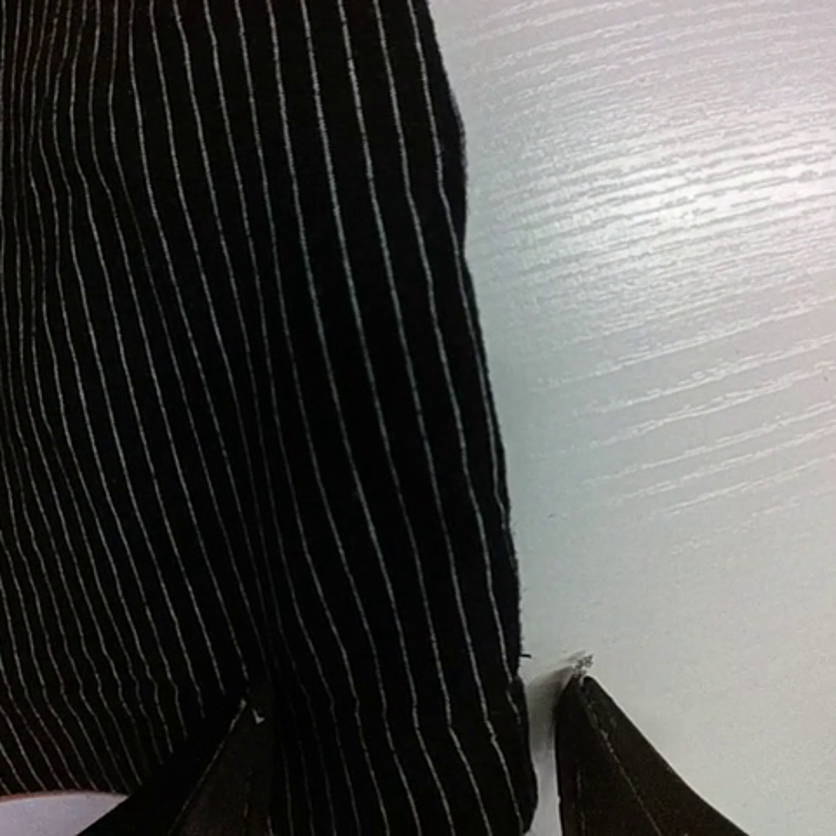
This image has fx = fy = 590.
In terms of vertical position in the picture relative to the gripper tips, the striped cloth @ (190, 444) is further up.
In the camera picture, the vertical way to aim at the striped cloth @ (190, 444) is up.
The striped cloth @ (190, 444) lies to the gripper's left.
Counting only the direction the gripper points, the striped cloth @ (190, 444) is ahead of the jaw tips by 2 cm.
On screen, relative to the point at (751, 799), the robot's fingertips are higher.
